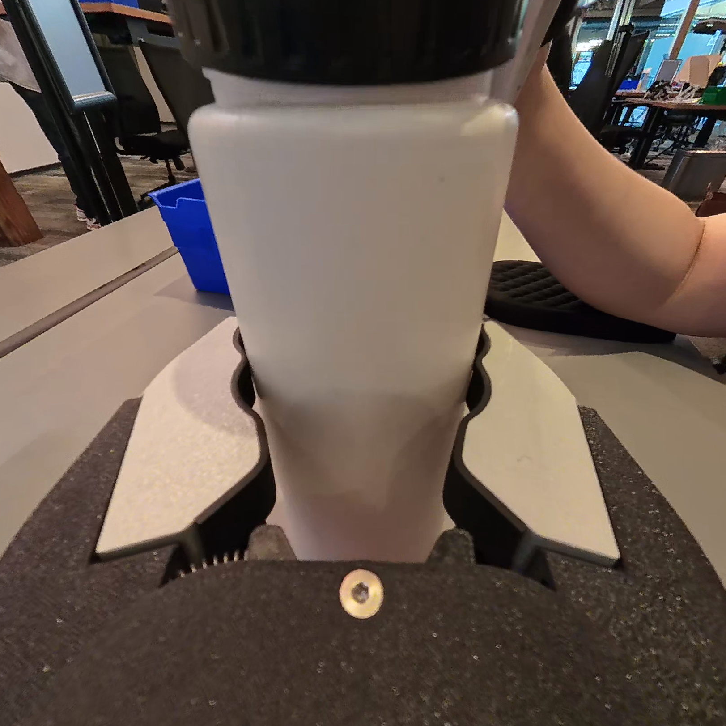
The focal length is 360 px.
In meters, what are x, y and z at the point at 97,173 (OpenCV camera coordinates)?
(-0.603, -0.434, 0.796)

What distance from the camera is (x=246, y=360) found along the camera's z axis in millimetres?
102

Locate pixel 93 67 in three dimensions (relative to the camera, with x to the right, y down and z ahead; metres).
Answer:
(-0.579, -0.637, 0.738)

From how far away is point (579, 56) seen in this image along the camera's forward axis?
437.6 cm

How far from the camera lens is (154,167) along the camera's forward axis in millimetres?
4190

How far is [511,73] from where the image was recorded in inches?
3.65

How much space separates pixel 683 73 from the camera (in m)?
3.37

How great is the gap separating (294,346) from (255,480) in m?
0.03

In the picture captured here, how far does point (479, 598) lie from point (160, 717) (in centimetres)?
3.9

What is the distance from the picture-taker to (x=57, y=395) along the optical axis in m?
0.27

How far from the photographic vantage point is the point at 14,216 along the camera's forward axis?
2262mm

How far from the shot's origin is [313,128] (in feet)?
0.17

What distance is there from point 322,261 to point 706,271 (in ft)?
1.11

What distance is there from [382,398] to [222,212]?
52mm

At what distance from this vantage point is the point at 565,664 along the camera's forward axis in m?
0.05

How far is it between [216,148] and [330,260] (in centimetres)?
2.6

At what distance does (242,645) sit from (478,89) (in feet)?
0.28

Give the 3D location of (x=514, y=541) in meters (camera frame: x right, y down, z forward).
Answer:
(0.027, 0.031, 0.065)
